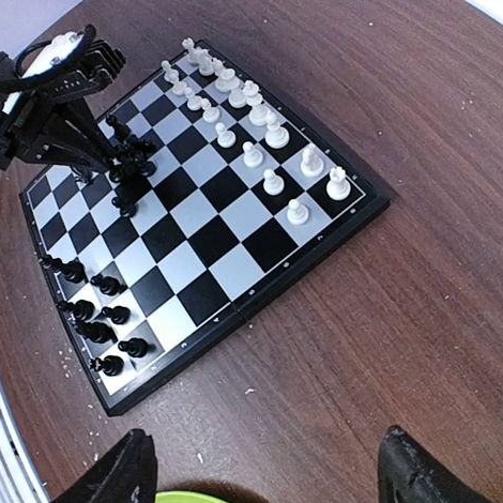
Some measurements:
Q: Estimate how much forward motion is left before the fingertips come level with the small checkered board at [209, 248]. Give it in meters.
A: 0.195 meters
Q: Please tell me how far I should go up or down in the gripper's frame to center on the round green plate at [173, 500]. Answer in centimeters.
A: Down 17.8 centimeters
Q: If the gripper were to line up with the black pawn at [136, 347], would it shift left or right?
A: Left
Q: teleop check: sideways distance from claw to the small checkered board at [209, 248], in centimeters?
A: Left 4.1 centimeters
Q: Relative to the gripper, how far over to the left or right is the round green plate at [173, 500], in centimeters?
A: Left 6.7 centimeters
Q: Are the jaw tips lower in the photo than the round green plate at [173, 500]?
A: No
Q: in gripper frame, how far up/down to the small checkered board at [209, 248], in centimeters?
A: Down 2.1 centimeters
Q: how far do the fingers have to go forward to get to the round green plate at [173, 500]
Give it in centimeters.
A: 7.2 centimeters
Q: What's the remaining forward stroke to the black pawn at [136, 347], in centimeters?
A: 15.0 centimeters
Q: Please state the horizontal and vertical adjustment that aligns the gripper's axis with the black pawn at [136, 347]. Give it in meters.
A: Left 0.097 meters, then down 0.084 meters
